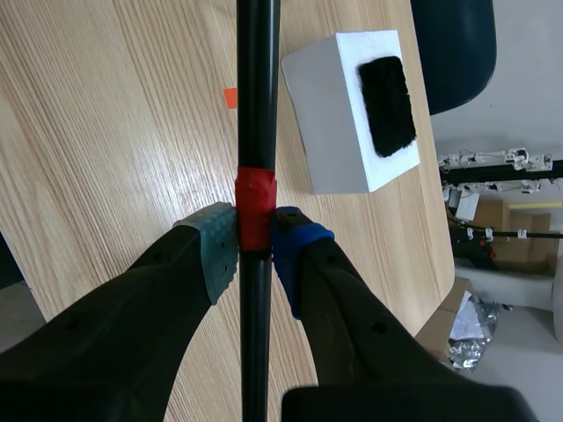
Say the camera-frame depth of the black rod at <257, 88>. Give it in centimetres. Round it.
Around 11 cm.
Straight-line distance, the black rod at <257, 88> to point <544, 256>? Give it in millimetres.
Around 2645 mm.
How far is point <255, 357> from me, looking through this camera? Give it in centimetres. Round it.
Around 14 cm.
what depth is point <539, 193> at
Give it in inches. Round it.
Around 82 in.
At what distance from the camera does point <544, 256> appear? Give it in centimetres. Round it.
Around 215 cm.
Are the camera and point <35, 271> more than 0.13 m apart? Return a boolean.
True
